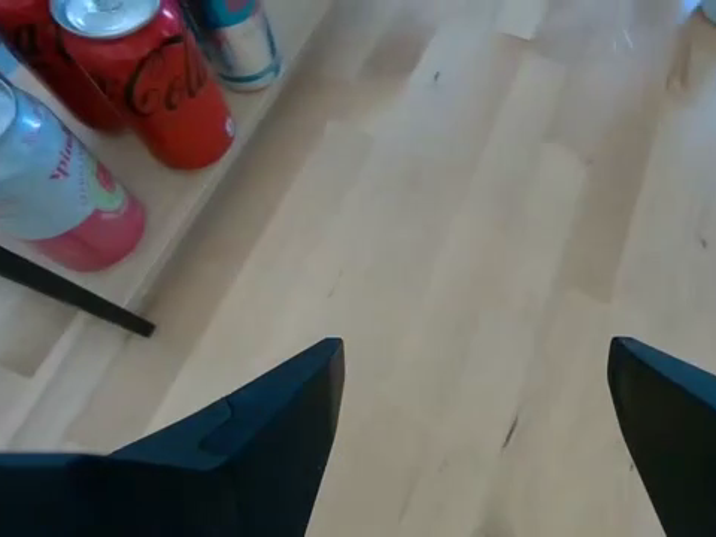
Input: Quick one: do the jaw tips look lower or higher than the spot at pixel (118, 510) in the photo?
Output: Higher
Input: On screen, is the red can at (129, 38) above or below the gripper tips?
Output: Above
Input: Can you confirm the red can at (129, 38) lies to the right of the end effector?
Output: Nope
